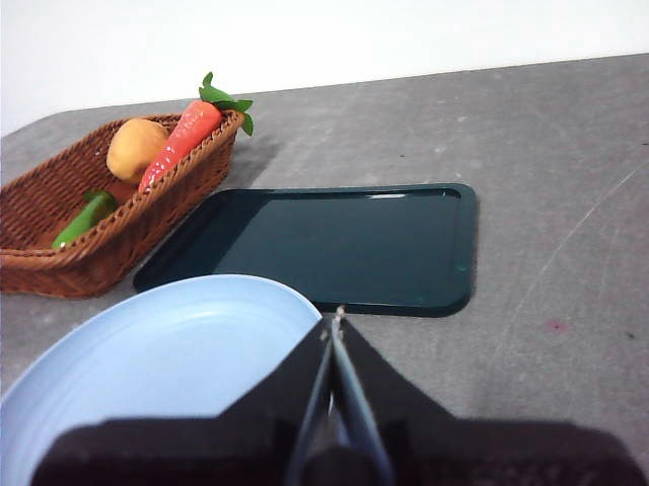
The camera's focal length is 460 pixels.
### If the camera turned away from the glossy green pepper at (102, 203) by mistake, from which edge of the view would the glossy green pepper at (102, 203) leave, left or right?
left

### Suppose the glossy green pepper at (102, 203) moved straight down the image without any sideways drift. Would it end up in the left half of the frame?
yes

